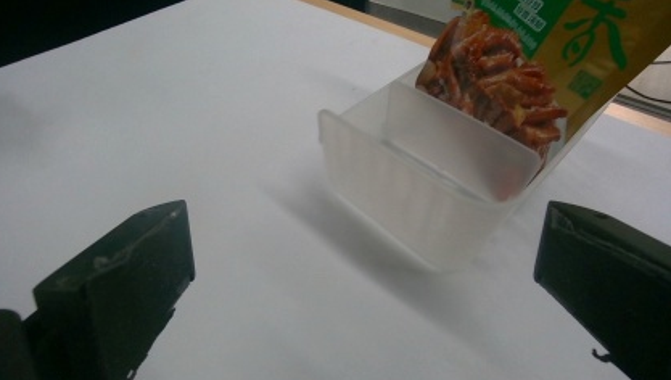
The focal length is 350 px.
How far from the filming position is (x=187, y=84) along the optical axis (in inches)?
15.68

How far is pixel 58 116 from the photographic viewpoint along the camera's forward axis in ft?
1.196

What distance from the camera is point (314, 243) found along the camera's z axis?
26.5 centimetres

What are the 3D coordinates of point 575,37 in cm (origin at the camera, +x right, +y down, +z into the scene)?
(14.1, -8.9, 20.5)

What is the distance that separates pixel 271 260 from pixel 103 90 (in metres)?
0.303

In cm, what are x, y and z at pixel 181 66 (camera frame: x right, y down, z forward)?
(-18.8, -15.0, 42.2)

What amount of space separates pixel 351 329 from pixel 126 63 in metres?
0.415

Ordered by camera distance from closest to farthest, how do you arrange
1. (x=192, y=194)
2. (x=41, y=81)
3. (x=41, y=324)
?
(x=41, y=324)
(x=192, y=194)
(x=41, y=81)

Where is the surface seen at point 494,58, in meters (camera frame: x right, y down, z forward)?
(0.117, -0.097, 0.258)

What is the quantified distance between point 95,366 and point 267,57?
42.6 centimetres

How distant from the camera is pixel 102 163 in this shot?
0.321 m

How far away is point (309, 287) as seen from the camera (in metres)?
0.244

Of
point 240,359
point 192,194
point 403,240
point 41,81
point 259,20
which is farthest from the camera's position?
point 259,20

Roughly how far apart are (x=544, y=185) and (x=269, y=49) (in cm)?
34.9

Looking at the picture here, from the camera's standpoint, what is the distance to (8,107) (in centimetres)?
37.5

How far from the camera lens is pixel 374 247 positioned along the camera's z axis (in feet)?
0.862

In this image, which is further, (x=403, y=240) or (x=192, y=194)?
(x=192, y=194)

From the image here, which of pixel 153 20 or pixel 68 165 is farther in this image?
pixel 153 20

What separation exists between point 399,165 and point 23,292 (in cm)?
27.4

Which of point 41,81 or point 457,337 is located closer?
point 457,337

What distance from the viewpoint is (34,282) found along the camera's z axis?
0.248 meters

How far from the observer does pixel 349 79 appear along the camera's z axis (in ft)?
1.320

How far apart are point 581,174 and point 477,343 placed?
0.613 ft
